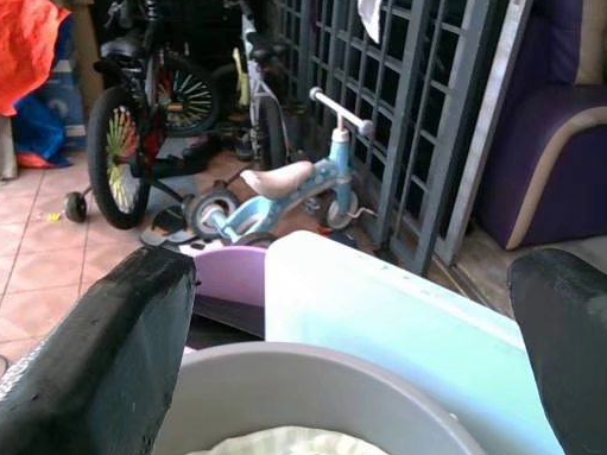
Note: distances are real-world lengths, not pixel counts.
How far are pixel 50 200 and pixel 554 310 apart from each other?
1.730m

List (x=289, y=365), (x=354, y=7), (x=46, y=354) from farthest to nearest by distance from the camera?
(x=354, y=7), (x=289, y=365), (x=46, y=354)

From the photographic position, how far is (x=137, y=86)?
1.476 meters

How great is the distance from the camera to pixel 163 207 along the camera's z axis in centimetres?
155.3

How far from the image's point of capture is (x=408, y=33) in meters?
1.149

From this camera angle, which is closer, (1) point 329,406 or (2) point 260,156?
(1) point 329,406

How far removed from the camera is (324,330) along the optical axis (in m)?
0.472

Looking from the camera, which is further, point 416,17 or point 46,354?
point 416,17

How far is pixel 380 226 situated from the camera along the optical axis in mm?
1386

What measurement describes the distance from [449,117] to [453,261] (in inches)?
17.68

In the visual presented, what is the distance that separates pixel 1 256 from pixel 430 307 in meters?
1.321

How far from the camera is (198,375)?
0.397 meters

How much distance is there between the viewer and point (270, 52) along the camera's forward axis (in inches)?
59.22

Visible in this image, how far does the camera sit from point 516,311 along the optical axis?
10.0cm

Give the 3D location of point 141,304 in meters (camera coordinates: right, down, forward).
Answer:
(-0.024, 0.012, 0.072)

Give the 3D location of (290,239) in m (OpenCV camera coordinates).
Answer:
(-0.013, 0.012, 0.477)

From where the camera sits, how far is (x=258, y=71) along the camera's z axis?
1626mm

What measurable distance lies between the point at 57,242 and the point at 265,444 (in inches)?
47.45

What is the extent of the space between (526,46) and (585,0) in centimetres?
16.1

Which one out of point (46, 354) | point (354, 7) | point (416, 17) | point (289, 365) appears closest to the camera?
point (46, 354)

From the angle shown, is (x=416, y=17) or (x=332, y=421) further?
(x=416, y=17)

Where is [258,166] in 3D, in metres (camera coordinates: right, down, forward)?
(-0.143, -0.192, 1.534)

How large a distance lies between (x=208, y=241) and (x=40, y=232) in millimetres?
499
